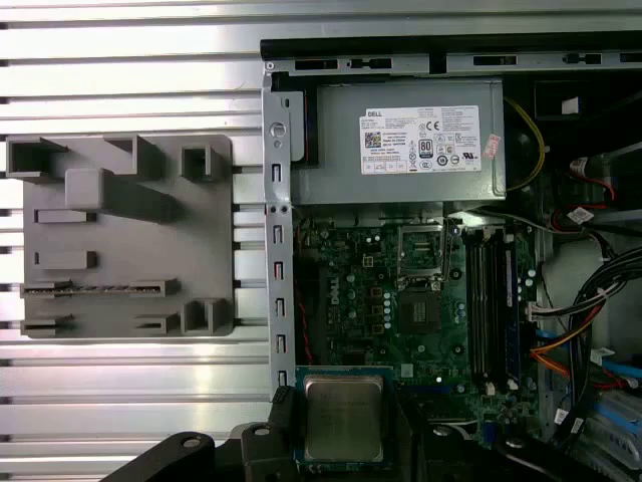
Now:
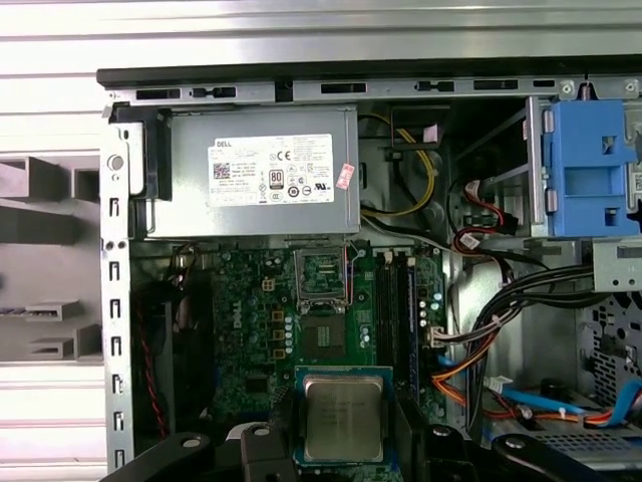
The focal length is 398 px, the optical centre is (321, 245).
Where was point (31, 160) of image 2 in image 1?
[139, 139]
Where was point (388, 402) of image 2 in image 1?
on the gripper
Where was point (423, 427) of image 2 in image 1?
on the gripper
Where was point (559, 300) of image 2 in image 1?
out of view
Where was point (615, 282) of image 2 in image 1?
out of view
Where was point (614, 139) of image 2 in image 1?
out of view
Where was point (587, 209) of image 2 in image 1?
out of view
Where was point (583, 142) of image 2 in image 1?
out of view
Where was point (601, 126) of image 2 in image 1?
out of view
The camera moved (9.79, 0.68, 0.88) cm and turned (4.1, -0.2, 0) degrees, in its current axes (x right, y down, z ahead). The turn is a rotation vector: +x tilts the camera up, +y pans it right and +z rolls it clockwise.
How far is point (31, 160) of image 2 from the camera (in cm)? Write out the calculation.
Same point in image 1: (139, 139)
Lens distortion: small
Corrected for the turn = (139, 139) rotated by (-4.1, 0.2, 0) degrees = (144, 169)
Shift in x = 144 − 31 = 113 px
Pixels from centre = 144 − 321 = -177 px
Depth = (focal length × move right − pixels from centre × move ahead) / shift = (398 × 9.79 − (-177) × 0.88) / 113 = (3896.42 − (-155.76)) / 113 = 4052.18 / 113 = 35.9 cm
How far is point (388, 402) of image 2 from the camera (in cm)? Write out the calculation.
Same point in image 1: it moves with the camera, so can't triangulate
Depth by eye ≈ 14.6 cm
